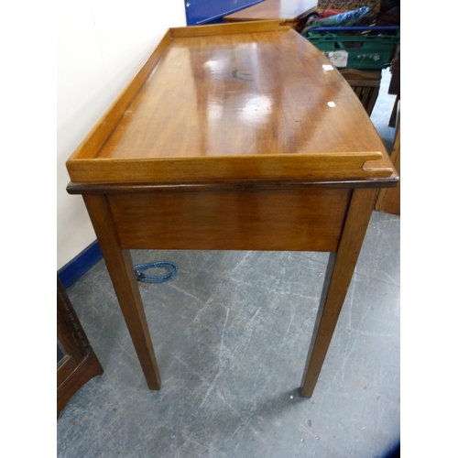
How far does the green plastic crate at <356, 48> lie from the point of view of this shot? (Unit: feet) Leave out the unit.
7.1
how about the table leg at <337, 284>, is it farther than 2 ft from the camera
(yes/no)
yes
How far back from the lens is the blue rope at <152, 277>? (Unit: feet) Leave out the unit.
5.8
How far is the green plastic crate at <356, 48> located from the blue rope at <152, 277>? (Unit: feet) Leave out the unit.
4.6
Where along the depth axis is the table apron at <231, 220>, counting from the camera? (Unit: feet) Leave out the unit.
3.1
Give the depth of pixel <166, 234> relative to the camera. (Unit: feet) Leave out the unit.
3.2
Say which is nearer to the lens: pixel <179, 136> or pixel <211, 280>.
pixel <179, 136>
What's the camera depth reading for pixel <168, 18>? (Unit: feet) Leave out the unit.
6.1
